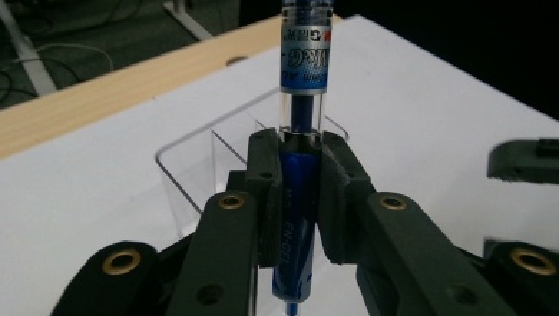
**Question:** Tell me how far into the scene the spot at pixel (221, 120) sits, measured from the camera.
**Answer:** 8.4 inches

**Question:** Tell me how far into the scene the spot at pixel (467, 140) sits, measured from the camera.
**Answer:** 14.9 inches

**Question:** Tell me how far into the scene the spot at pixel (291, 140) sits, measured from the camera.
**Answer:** 3.8 inches

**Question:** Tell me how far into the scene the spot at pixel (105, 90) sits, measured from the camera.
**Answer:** 15.2 inches

